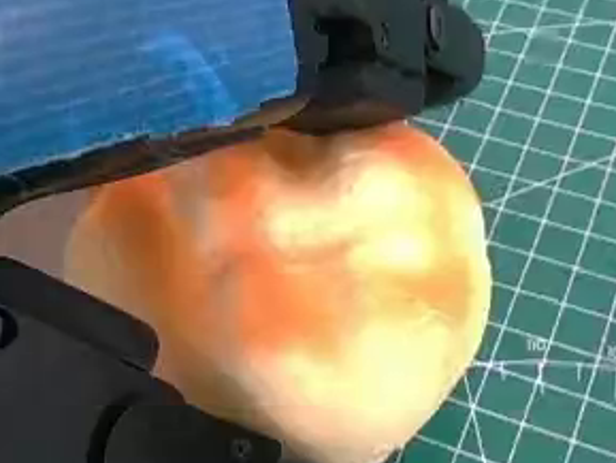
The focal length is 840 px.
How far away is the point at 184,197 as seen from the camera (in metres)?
0.127

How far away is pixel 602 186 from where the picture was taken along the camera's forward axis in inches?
7.32

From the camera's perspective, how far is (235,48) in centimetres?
7.4

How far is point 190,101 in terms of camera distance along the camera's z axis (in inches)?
2.81

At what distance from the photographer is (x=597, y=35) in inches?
8.48

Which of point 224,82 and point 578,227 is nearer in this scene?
point 224,82

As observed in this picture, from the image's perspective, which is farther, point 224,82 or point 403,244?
point 403,244

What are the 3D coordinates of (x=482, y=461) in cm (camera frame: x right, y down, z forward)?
(3.2, 4.2, 14.9)

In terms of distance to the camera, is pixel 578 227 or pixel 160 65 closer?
pixel 160 65

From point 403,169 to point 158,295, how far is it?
4.2 centimetres

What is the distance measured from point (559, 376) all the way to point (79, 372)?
10.2 centimetres

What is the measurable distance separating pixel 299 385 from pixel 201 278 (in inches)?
0.84

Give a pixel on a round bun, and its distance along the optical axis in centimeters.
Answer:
(310,295), 12.2 centimeters

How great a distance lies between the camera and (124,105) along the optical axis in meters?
0.067

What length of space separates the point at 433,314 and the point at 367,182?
0.073 feet

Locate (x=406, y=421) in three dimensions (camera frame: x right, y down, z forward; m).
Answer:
(0.015, 0.029, 0.126)

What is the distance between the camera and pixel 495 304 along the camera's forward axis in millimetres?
169

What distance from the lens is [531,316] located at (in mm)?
167
